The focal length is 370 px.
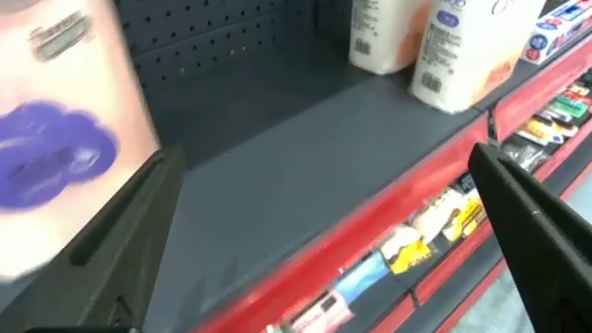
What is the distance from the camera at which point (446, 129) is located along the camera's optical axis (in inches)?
15.77

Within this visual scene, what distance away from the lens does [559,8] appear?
20.69 inches

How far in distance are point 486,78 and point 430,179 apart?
0.448ft

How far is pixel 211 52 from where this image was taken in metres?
0.506

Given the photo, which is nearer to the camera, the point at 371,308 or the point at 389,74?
the point at 389,74

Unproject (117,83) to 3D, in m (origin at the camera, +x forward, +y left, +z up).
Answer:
(0.262, 0.126, 0.059)

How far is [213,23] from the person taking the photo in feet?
1.599

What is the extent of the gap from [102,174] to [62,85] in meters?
0.074

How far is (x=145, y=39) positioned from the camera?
443 mm

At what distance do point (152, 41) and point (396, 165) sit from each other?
1.074 feet

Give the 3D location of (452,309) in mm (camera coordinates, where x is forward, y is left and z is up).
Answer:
(1062, -456, -419)

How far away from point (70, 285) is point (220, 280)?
0.693 ft

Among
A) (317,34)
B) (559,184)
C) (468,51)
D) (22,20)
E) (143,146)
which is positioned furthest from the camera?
(559,184)

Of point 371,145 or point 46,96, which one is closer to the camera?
point 46,96

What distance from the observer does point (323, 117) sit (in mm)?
425

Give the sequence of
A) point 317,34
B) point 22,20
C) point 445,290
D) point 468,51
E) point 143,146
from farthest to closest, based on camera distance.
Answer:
1. point 445,290
2. point 317,34
3. point 468,51
4. point 143,146
5. point 22,20

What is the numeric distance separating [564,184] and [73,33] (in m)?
1.609

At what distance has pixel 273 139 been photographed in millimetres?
398

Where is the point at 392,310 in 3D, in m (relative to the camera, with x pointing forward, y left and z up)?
(0.692, -0.183, -0.274)

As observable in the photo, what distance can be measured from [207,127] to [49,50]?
20.2 centimetres

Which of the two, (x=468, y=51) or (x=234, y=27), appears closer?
(x=468, y=51)

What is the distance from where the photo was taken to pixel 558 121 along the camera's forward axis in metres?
1.042

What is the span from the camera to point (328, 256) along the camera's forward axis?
310 mm
